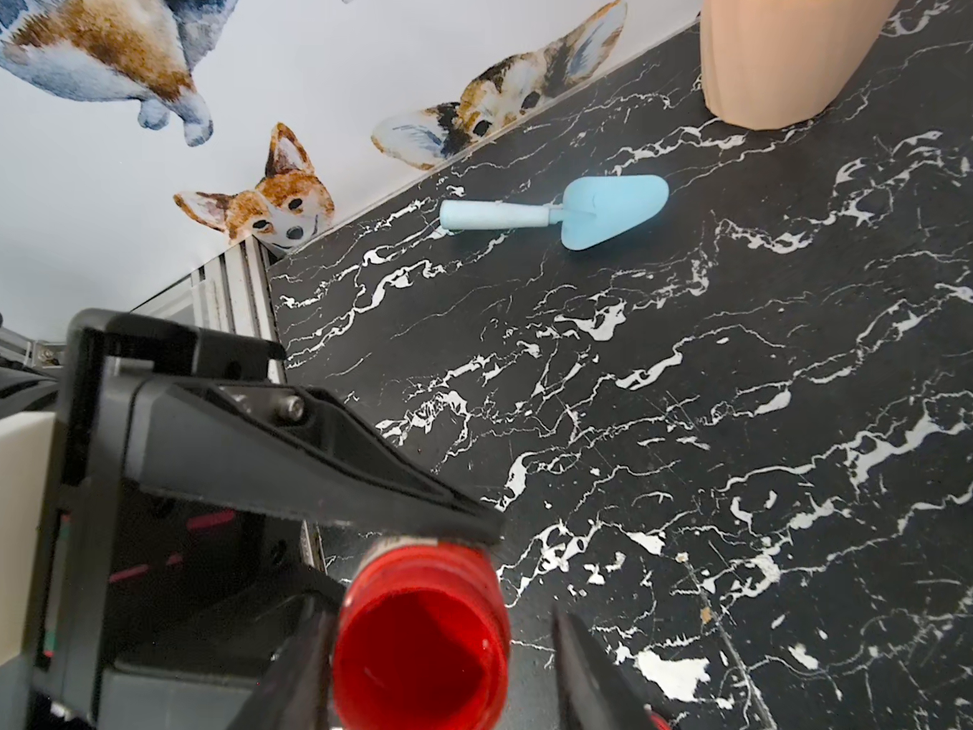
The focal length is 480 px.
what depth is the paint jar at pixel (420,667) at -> About 9.3 cm.
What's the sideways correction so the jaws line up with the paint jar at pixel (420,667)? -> Left: 0.5 cm.
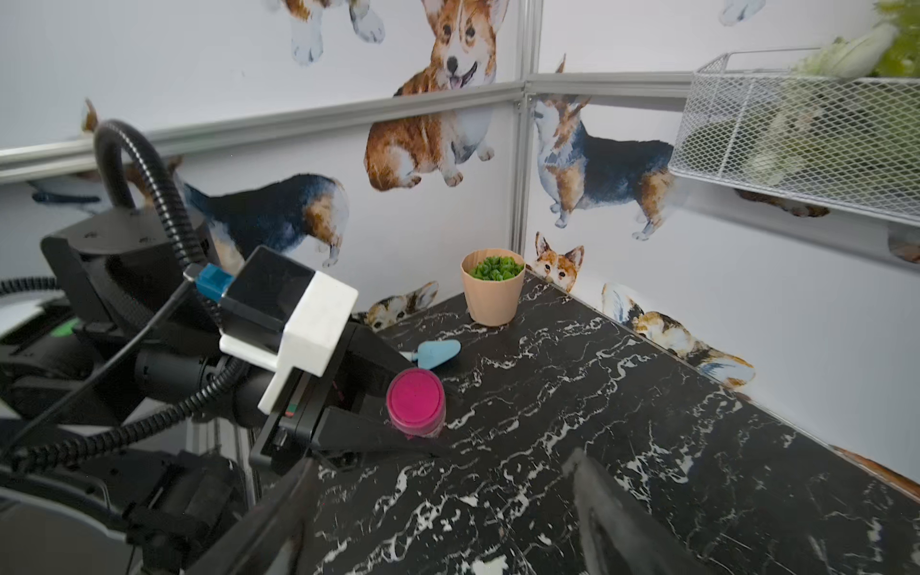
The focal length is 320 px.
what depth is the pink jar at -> About 17.5 cm.
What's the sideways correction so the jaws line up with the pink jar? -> Left: 1.8 cm.
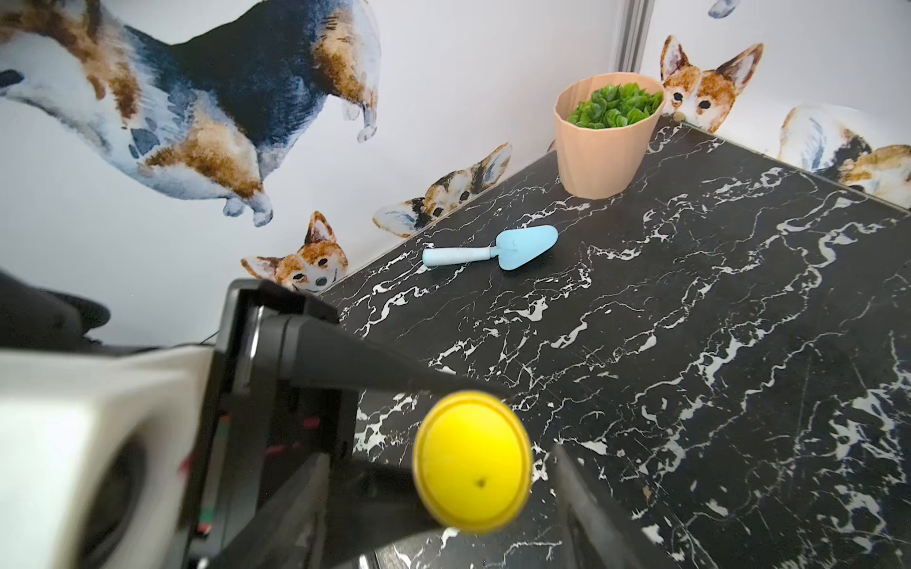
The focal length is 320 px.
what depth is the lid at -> About 8.6 cm.
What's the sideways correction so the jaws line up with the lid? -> Right: 0.8 cm.
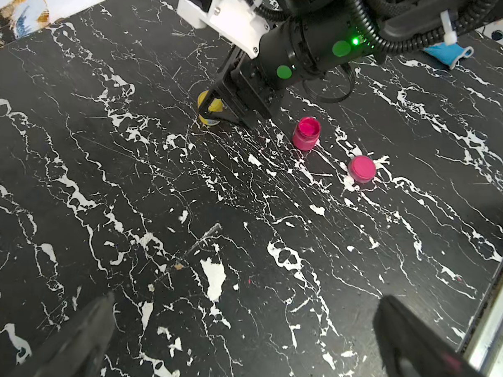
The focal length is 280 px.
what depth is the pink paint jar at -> About 37.3 cm.
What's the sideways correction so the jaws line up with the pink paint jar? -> Right: 7.9 cm.
